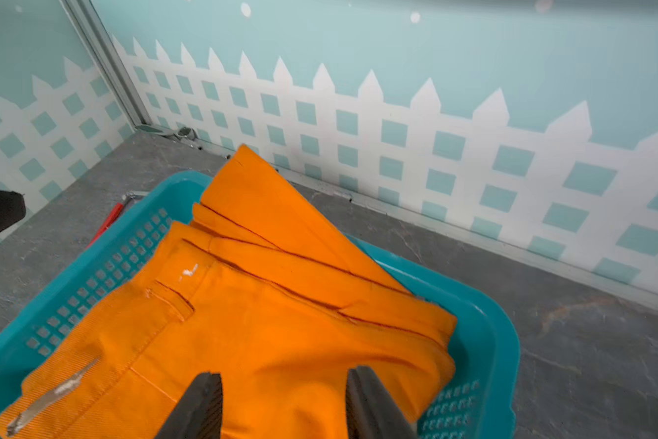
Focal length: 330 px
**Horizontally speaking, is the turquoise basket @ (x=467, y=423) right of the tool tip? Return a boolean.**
True

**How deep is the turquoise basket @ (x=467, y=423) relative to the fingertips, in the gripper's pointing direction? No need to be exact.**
Approx. 7 cm.

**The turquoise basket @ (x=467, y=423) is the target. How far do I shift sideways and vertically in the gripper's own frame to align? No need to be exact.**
11 cm to the right; 12 cm down.

